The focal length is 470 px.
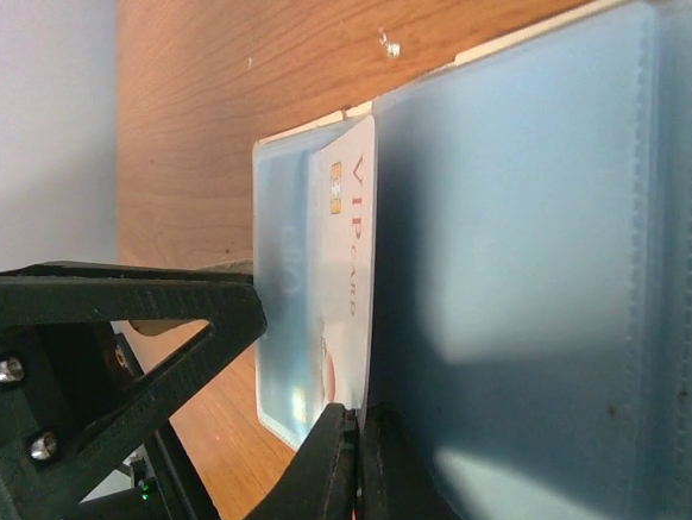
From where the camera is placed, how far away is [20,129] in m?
0.502

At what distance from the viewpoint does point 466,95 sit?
0.084 metres

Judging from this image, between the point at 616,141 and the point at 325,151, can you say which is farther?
the point at 325,151

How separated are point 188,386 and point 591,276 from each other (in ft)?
0.357

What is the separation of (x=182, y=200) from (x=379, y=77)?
189 mm

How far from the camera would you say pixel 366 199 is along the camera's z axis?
0.091m

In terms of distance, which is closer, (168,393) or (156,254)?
(168,393)

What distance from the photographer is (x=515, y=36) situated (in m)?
0.081

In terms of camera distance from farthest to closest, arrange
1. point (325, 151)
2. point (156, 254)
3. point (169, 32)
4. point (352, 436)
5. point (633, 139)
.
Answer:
point (156, 254) > point (169, 32) > point (325, 151) > point (352, 436) > point (633, 139)

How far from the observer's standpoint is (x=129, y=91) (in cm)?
40.8

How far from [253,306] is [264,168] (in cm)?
4.6

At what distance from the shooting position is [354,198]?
96 mm

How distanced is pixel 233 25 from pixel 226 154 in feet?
0.173

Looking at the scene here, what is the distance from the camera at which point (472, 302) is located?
0.276 ft

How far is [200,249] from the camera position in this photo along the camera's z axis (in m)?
0.246

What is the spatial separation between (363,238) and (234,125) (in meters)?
0.128

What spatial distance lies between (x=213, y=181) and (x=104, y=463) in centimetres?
13.7

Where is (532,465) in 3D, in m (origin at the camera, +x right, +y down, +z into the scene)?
(0.030, 0.034, 0.074)

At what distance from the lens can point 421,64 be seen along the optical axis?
0.101 meters

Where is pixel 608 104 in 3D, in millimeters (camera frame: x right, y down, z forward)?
(35, -21, 61)

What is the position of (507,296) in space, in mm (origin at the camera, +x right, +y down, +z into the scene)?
(27, 6, 77)

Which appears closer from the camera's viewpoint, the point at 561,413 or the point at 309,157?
the point at 561,413

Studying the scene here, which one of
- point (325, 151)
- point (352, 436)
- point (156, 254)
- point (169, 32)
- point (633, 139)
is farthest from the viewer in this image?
point (156, 254)
